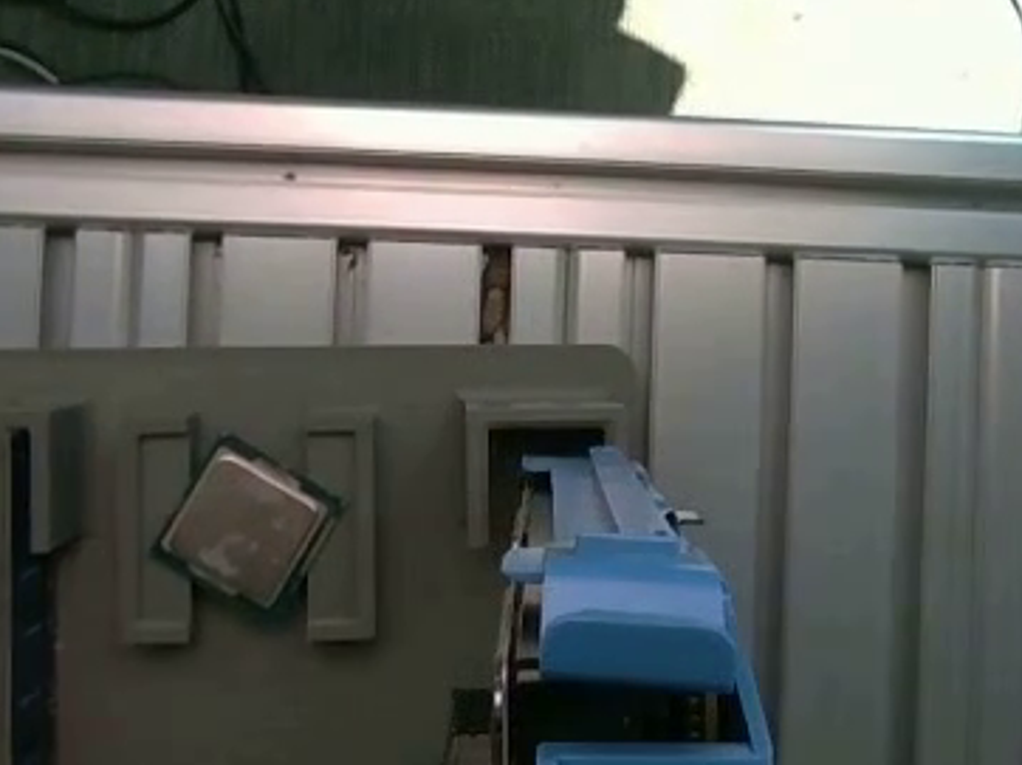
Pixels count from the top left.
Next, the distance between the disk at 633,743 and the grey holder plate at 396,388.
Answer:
7.7 in
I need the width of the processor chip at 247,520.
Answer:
1.4 in
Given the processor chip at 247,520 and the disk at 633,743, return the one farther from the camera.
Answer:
the processor chip
